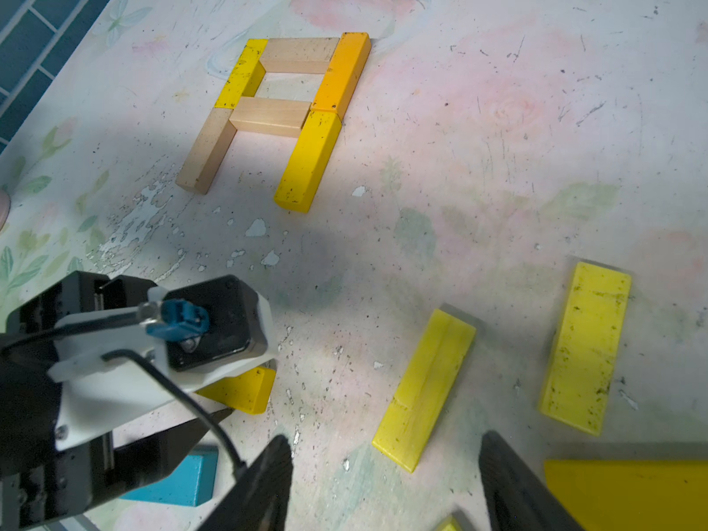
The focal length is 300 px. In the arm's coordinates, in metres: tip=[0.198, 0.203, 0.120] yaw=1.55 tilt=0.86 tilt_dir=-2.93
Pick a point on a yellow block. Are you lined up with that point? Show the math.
Yellow block: at (401, 437)
Where the gripper would land, going straight down: (418, 421)
Gap right in the image ≈ -0.011 m
Gap up in the image ≈ -0.009 m
Image right, in the arm's axes = (cos(yaw), sin(yaw)) = (cos(1.55), sin(1.55)) = (0.021, 1.000)
Image up, in the arm's axes = (-sin(yaw), cos(yaw)) = (-1.000, 0.021)
Move = gap right · image right + gap up · image up = -0.011 · (0.021, 1.000) + (-0.009) · (-1.000, 0.021) = (0.009, -0.011) m
New position = tip + move = (0.198, 0.203) + (0.009, -0.011) = (0.207, 0.192) m
Distance to move = √(0.009² + (-0.011)²) = 0.014 m
Lined up (within 0.02 m)? 0.014 < 0.02, so yes
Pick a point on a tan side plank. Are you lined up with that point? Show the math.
Tan side plank: at (259, 115)
Where the gripper would land, going straight down: (418, 421)
Gap right in the image ≈ -0.148 m
Gap up in the image ≈ 0.261 m
Image right, in the arm's axes = (cos(yaw), sin(yaw)) = (cos(1.55), sin(1.55)) = (0.021, 1.000)
Image up, in the arm's axes = (-sin(yaw), cos(yaw)) = (-1.000, 0.021)
Move = gap right · image right + gap up · image up = -0.148 · (0.021, 1.000) + 0.261 · (-1.000, 0.021) = (-0.264, -0.143) m
New position = tip + move = (0.198, 0.203) + (-0.264, -0.143) = (-0.066, 0.060) m
Distance to move = √((-0.264)² + (-0.143)²) = 0.300 m
Lined up (within 0.02 m)? 0.300 ≥ 0.02, so no
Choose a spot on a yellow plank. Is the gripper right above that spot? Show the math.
Yellow plank: at (336, 89)
Where the gripper would land, going straight down: (418, 421)
Gap right in the image ≈ -0.066 m
Gap up in the image ≈ 0.270 m
Image right, in the arm's axes = (cos(yaw), sin(yaw)) = (cos(1.55), sin(1.55)) = (0.021, 1.000)
Image up, in the arm's axes = (-sin(yaw), cos(yaw)) = (-1.000, 0.021)
Move = gap right · image right + gap up · image up = -0.066 · (0.021, 1.000) + 0.270 · (-1.000, 0.021) = (-0.271, -0.060) m
New position = tip + move = (0.198, 0.203) + (-0.271, -0.060) = (-0.073, 0.143) m
Distance to move = √((-0.271)² + (-0.060)²) = 0.278 m
Lined up (within 0.02 m)? 0.278 ≥ 0.02, so no
